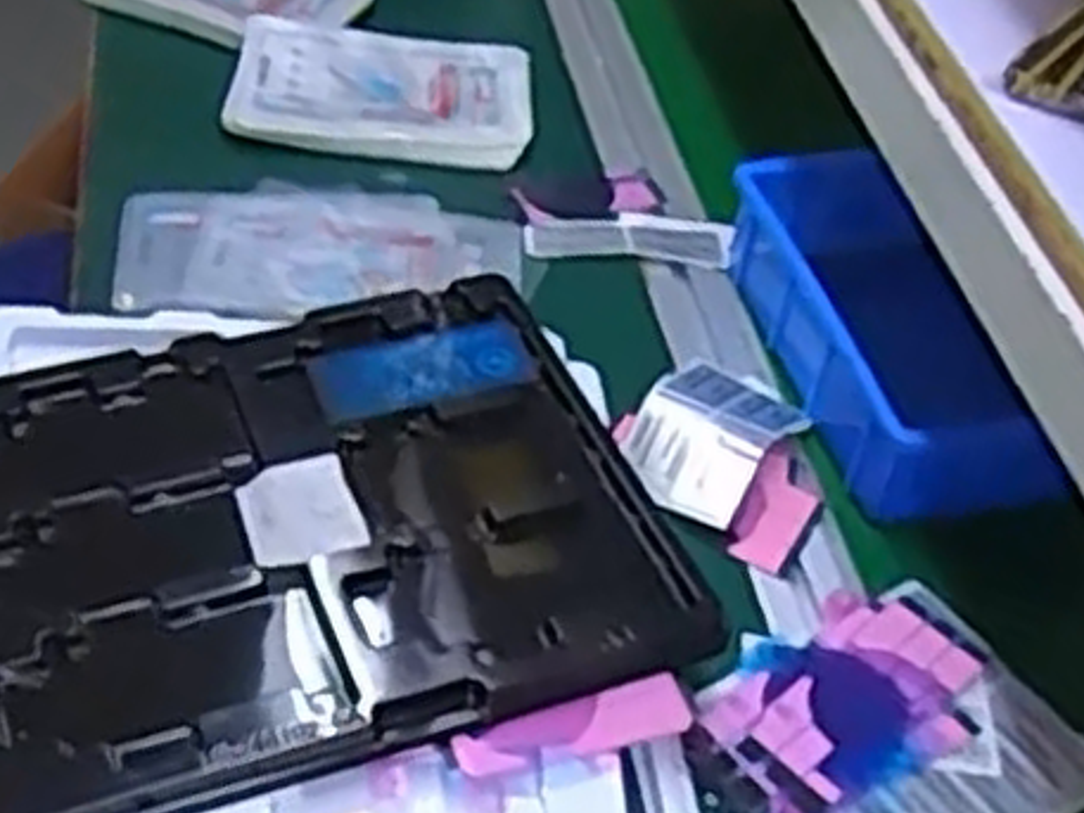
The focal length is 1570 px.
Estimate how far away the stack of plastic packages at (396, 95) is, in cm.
92.4
